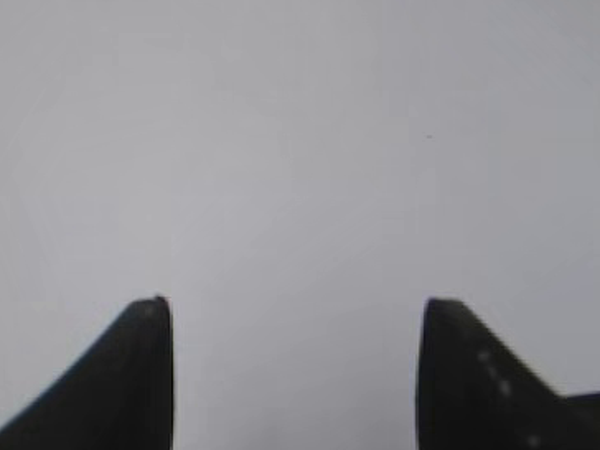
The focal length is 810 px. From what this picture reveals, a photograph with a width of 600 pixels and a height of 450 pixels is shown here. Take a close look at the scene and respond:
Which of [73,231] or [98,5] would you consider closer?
[73,231]

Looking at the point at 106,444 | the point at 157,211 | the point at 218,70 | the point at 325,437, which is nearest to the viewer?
the point at 106,444

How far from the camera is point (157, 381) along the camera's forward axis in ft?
0.35

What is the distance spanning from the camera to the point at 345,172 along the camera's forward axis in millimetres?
356

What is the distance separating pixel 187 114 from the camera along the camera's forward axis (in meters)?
0.36

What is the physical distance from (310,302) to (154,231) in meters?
0.07

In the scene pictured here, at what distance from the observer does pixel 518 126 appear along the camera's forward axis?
0.37 meters

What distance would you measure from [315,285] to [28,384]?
0.384 ft

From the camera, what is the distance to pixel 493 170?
36.1 cm

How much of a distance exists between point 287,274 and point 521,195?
0.11 metres

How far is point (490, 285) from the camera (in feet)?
1.12

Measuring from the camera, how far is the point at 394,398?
32.3 cm

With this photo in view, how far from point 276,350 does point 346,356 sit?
0.092 feet

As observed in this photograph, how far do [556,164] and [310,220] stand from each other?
0.11 metres

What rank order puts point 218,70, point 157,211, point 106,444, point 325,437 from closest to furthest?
1. point 106,444
2. point 325,437
3. point 157,211
4. point 218,70

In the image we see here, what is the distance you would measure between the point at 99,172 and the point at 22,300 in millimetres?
62

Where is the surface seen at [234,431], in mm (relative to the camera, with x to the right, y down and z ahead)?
(-25, 77, 314)

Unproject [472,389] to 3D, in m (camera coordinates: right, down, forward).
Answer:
(0.019, 0.018, 0.094)

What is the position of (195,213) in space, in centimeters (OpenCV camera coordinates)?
(-4.4, -0.5, 34.4)

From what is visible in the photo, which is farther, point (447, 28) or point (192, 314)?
point (447, 28)

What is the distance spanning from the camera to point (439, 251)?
34.6 centimetres

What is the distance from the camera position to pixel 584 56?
0.39 m
